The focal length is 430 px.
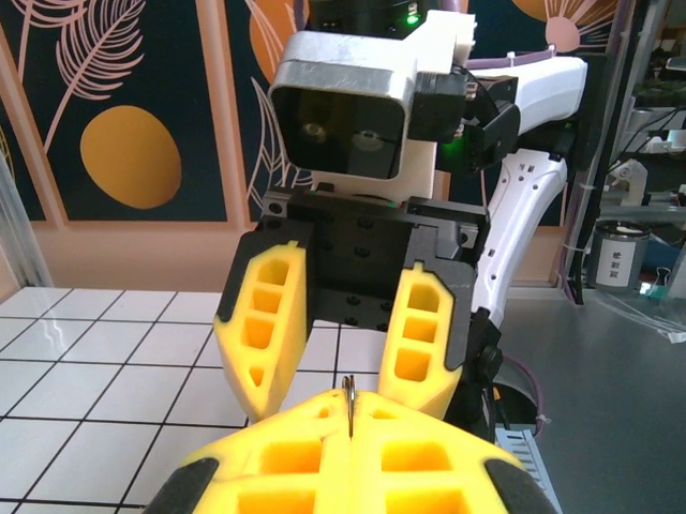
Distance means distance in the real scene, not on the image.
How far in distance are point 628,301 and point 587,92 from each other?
443 millimetres

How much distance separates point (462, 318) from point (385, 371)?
1.27 inches

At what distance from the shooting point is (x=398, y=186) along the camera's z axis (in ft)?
0.593

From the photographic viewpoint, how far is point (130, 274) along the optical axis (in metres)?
0.830

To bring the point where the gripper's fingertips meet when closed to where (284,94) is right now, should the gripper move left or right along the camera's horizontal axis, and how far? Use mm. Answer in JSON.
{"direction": "left", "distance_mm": 18}

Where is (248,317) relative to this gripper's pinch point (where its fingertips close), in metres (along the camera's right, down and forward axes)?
(-0.033, -0.014, 0.051)

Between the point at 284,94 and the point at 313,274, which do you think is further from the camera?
the point at 313,274

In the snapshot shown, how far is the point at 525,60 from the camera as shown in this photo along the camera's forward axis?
0.370 meters

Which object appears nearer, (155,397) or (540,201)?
(540,201)

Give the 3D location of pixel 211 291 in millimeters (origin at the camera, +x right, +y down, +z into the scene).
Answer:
(-253, 64, 831)

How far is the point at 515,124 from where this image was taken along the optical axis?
0.944ft

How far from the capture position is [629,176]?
1.045m

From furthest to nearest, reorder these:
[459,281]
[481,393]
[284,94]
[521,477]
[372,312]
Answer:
[481,393] → [372,312] → [459,281] → [284,94] → [521,477]

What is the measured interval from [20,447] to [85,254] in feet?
1.419

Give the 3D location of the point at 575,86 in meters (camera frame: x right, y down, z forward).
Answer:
(0.222, -0.165, 0.399)

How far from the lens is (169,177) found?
2.436ft

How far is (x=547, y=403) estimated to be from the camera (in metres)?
0.522

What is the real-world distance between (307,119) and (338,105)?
0.50 inches

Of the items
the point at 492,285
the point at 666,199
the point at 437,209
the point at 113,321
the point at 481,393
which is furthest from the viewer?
the point at 666,199

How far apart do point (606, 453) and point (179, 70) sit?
771 mm

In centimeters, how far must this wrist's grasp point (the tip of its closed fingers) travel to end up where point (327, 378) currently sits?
49.3

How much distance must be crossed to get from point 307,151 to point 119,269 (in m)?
0.804

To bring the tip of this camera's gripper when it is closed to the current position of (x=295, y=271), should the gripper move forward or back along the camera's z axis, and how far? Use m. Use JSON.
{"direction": "forward", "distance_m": 0.060}

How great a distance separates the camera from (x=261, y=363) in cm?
13.7

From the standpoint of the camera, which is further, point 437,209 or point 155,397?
point 155,397

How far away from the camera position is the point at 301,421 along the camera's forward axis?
0.077 metres

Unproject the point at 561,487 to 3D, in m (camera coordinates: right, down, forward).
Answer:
(0.223, 0.231, 0.424)
